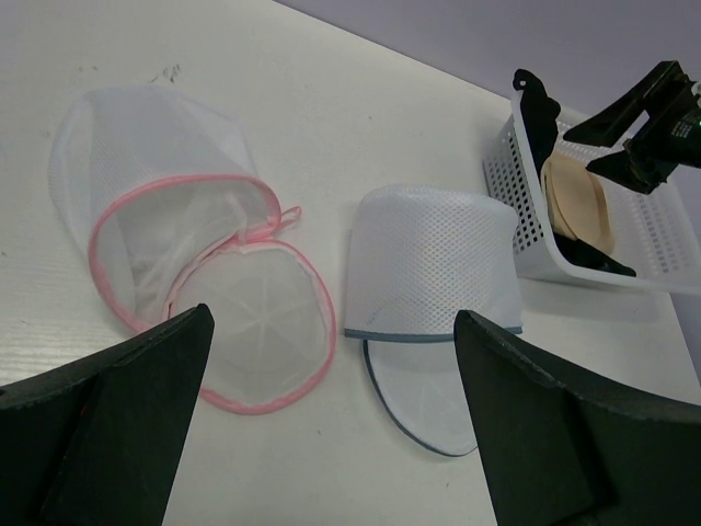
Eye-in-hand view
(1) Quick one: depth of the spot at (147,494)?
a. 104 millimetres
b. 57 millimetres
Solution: a
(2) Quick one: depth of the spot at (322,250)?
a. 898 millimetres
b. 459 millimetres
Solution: b
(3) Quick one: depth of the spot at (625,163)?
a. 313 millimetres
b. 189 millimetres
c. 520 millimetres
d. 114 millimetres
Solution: c
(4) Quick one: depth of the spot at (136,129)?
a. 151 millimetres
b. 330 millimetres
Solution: b
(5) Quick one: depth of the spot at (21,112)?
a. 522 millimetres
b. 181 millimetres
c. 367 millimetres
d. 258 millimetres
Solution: c
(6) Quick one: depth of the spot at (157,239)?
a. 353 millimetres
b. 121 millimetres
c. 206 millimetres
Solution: a
